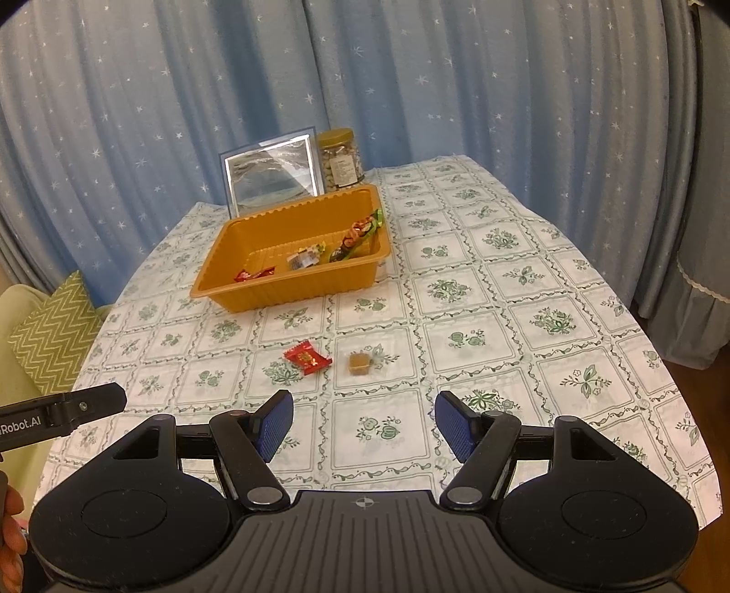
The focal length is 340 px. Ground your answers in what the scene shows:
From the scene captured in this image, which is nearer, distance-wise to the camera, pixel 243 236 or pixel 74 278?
pixel 243 236

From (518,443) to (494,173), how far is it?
3.345 feet

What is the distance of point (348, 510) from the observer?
5.3cm

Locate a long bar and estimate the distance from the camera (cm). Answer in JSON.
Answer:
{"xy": [357, 234], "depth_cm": 43.9}

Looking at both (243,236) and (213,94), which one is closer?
(243,236)

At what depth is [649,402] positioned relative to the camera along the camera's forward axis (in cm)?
22.8

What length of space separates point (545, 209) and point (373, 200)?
0.733 metres

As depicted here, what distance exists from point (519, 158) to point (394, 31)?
1.706 feet

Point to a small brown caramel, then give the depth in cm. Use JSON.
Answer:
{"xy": [359, 362], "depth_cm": 34.3}

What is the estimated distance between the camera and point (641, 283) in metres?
1.086

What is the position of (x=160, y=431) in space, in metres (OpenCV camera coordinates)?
(-0.053, 0.030, 0.074)

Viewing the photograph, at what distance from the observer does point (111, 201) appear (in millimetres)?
816

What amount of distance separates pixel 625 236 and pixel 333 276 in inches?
48.11

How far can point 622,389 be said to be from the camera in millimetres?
250

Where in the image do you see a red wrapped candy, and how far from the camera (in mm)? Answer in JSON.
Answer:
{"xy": [308, 357], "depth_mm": 354}

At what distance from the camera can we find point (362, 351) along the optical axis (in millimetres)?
368

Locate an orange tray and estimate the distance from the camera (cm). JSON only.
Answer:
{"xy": [292, 292], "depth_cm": 44.1}

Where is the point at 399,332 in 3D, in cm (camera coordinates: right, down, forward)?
(3.9, 1.9, 37.8)

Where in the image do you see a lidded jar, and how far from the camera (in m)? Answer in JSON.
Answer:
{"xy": [341, 160], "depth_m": 0.664}

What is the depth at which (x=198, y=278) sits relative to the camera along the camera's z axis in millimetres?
441

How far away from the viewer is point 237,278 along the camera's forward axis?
49.6 cm

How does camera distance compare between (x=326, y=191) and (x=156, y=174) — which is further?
(x=156, y=174)
